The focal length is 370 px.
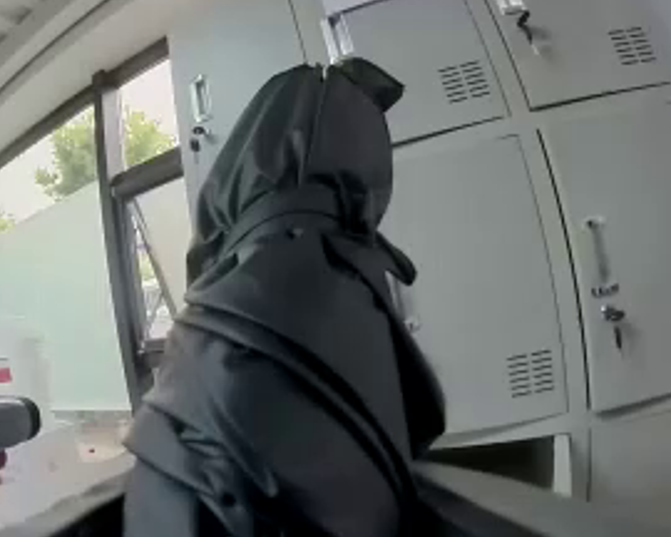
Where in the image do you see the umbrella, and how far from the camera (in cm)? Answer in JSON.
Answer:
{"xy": [294, 316], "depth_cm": 9.3}

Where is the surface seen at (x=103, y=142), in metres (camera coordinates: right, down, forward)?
(-1.174, -0.668, 1.648)

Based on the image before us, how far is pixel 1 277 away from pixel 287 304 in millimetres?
2906

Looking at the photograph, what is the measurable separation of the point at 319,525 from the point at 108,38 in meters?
2.18

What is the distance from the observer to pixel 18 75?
1.53 m

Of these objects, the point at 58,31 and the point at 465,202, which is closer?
the point at 465,202

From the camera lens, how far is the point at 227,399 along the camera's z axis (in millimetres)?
80

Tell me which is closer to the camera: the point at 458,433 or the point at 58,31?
the point at 458,433

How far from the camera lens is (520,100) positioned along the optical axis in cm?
55.4

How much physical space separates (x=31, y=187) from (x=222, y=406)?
2741mm

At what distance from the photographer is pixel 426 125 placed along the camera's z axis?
58.5 centimetres

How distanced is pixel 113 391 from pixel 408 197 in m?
1.81

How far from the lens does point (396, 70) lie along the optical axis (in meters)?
0.60

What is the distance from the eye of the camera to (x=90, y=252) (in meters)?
1.72

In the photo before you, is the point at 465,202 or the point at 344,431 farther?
the point at 465,202

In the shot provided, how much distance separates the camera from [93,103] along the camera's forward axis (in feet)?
5.60

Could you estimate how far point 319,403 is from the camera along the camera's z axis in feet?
0.28

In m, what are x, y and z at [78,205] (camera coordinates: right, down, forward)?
(-1.409, -0.368, 1.760)
